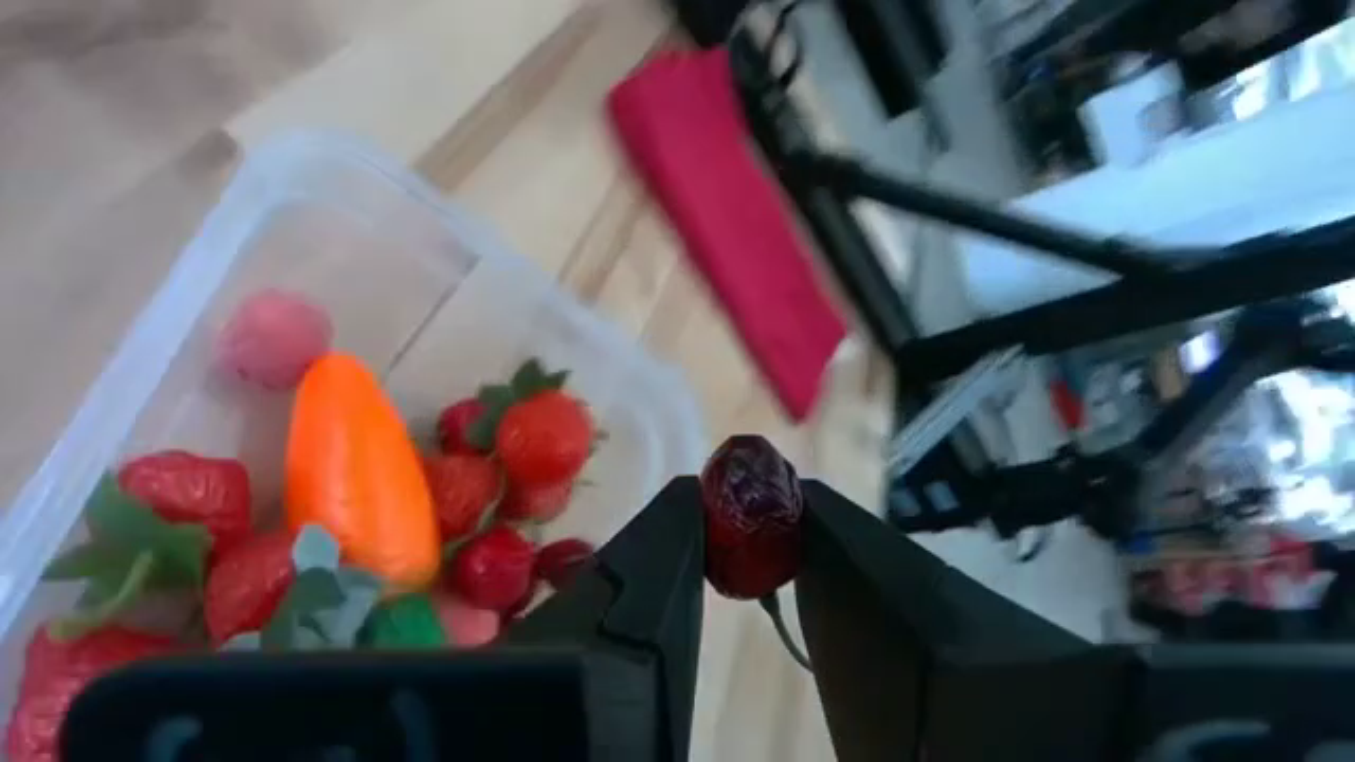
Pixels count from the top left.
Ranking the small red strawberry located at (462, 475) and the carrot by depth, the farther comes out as the small red strawberry.
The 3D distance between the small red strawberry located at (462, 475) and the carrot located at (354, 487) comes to 41 mm.
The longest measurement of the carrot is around 64 mm.
